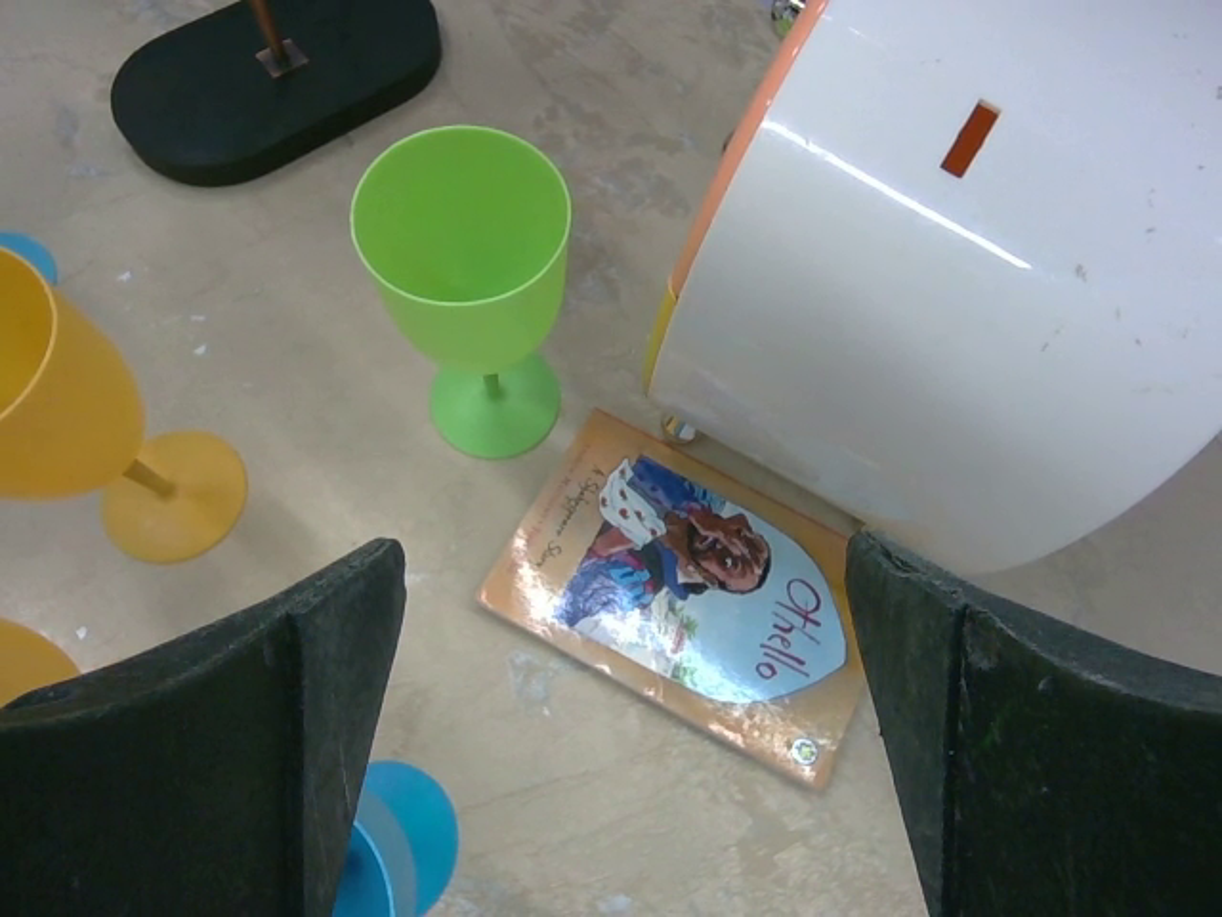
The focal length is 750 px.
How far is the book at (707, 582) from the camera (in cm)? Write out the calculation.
True size ≈ 12.9 cm
Endpoints: (646, 698), (757, 491)
Apparent size = √((757 - 646)² + (698 - 491)²) = 235 px
Distance = focal length × true size / apparent size = 750 × 12.9 / 235 = 41.2 cm
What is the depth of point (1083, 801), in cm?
7.2
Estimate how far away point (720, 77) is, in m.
0.54
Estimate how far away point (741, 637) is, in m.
0.39
